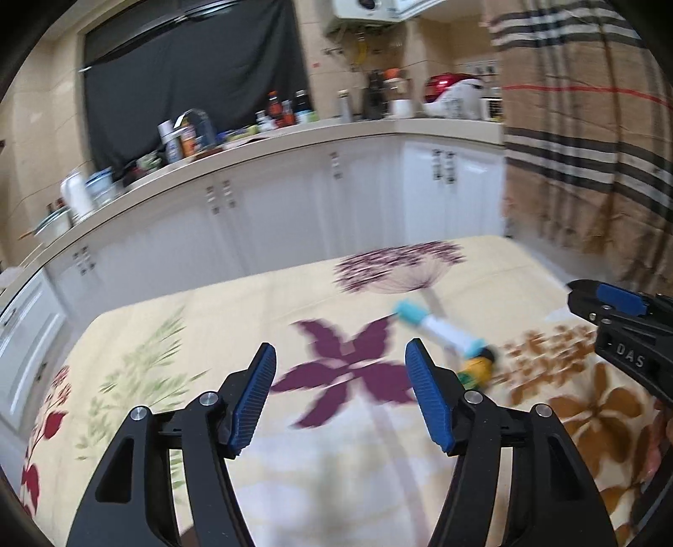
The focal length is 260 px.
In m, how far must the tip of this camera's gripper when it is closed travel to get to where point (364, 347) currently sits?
0.097

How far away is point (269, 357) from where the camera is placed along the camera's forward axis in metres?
0.108

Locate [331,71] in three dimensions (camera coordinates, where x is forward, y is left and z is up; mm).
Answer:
(1161, 55, 1263)

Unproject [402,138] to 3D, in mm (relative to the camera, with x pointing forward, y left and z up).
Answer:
(965, -267, 621)

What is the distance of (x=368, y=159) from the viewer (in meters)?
1.003

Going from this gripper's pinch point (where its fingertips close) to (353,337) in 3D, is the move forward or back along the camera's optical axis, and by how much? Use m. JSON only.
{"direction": "forward", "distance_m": 0.103}

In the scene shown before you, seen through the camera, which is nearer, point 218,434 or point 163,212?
point 218,434

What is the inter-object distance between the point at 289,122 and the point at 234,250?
88.8cm

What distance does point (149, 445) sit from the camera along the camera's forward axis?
0.049 meters

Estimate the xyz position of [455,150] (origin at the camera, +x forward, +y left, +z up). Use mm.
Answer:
(710, -381, 438)

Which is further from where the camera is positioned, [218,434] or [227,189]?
[227,189]

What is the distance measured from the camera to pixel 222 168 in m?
0.836

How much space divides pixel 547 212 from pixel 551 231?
0.043m

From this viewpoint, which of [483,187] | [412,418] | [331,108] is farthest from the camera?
[331,108]

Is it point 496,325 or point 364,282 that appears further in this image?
point 364,282

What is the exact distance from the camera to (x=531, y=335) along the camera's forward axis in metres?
0.190

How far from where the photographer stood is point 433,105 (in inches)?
33.72

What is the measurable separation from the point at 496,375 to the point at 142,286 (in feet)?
4.220

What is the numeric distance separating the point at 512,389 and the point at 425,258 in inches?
7.95

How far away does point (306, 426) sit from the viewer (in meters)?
0.166

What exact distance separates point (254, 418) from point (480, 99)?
1.207 m

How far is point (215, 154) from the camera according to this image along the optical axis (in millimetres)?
790

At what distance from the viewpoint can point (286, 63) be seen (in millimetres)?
1104

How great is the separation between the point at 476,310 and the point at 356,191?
0.938m

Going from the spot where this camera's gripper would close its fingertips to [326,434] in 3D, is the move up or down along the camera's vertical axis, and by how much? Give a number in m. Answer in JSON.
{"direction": "down", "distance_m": 0.072}

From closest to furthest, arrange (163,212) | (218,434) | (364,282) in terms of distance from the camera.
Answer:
(218,434)
(364,282)
(163,212)

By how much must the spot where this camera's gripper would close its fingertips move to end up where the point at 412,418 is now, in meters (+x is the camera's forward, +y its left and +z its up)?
(0.029, -0.051, -0.061)
